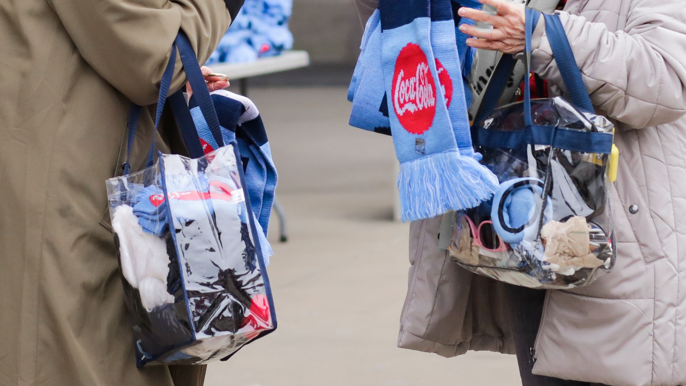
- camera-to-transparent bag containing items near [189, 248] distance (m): 2.15
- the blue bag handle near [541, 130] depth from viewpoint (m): 2.25
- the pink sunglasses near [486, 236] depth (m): 2.28
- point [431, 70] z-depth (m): 2.28
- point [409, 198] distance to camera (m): 2.32
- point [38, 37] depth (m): 2.17
